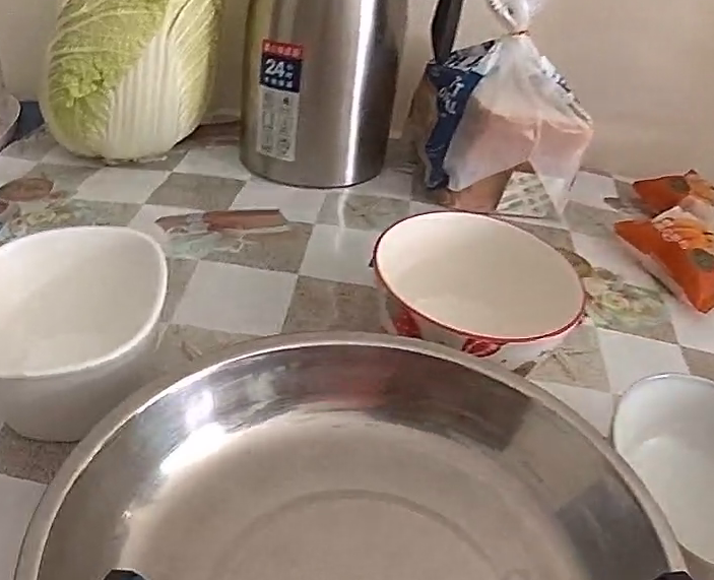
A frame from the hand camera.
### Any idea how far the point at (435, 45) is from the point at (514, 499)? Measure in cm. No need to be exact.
approx. 33 cm

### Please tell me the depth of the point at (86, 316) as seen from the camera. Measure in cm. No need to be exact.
approx. 34 cm

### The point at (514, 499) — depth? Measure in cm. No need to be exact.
approx. 25 cm

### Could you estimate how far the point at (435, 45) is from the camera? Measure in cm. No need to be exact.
approx. 43 cm

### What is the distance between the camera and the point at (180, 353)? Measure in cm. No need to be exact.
approx. 34 cm

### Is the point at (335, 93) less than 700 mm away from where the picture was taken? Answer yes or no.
yes

